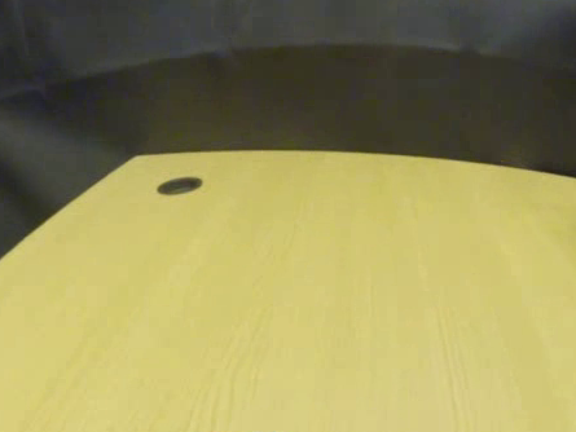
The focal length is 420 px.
Prompt: Estimate how far from the lens pixel (132, 183) is. In cm, please.
Response: Around 52.3cm

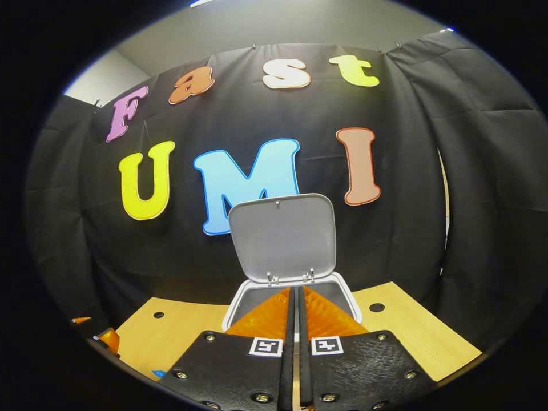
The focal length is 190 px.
Prompt: Estimate how far from the lens pixel (431, 114) is. In cm, please.
Response: Around 41.7cm

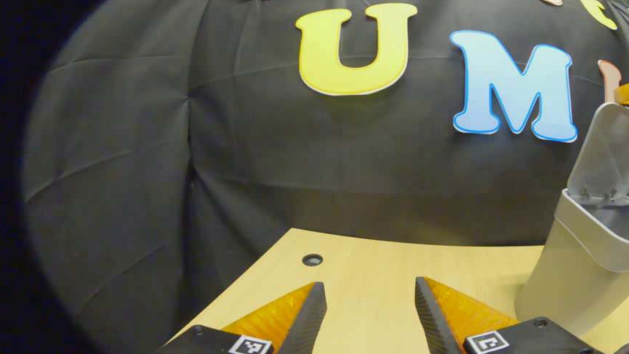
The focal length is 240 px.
Prompt: Estimate how far from the lens pixel (474, 330) is. In cm, please.
Response: Around 5.9cm

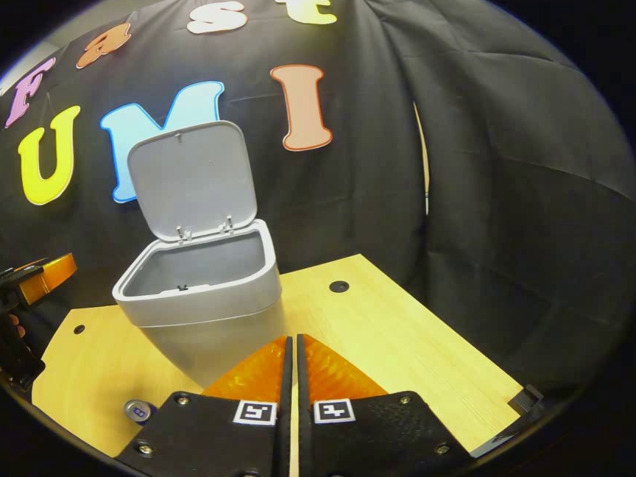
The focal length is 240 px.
Prompt: Estimate how far from the lens pixel (250, 302) is. In cm, please.
Response: Around 21.3cm

